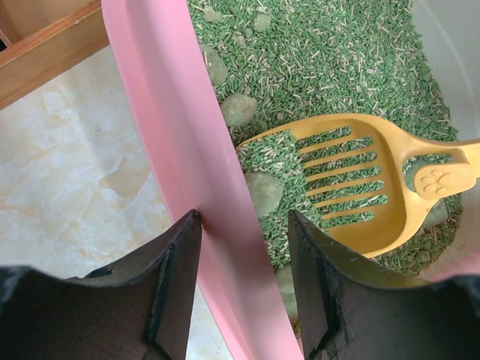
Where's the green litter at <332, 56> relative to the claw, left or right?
Right, no doubt.
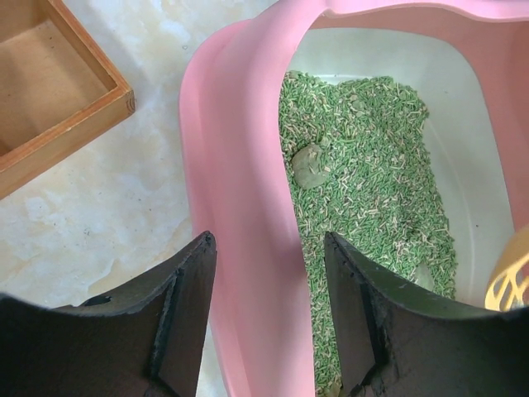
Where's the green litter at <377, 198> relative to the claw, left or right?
Right, no doubt.
